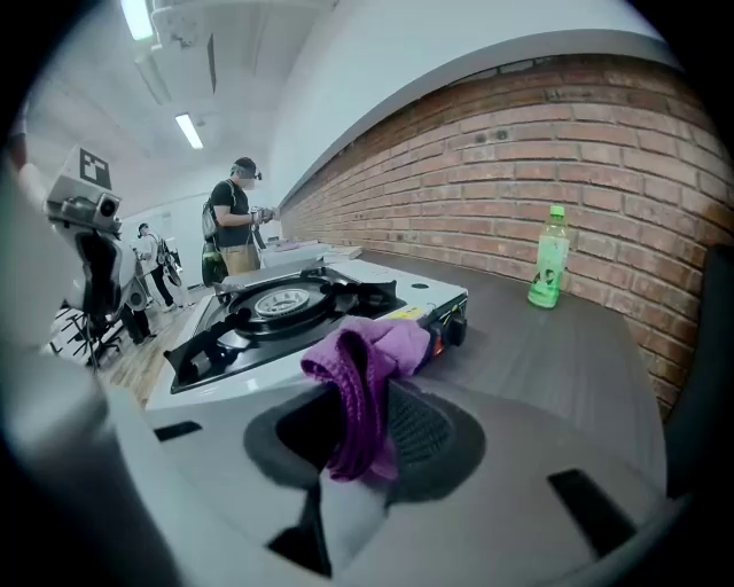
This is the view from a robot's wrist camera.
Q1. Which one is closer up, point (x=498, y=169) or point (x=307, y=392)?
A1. The closer one is point (x=307, y=392).

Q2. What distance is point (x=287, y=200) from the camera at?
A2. I'd estimate 100.0 inches.

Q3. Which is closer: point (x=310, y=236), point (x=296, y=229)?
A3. Looks like point (x=310, y=236).

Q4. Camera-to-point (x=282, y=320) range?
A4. That's 5.8 inches.

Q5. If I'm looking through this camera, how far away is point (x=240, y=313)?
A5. Close to 5.5 inches.

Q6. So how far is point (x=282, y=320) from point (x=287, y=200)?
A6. approx 121.7 inches

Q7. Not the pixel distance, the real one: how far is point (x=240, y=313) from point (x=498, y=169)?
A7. They're about 27.4 inches apart.

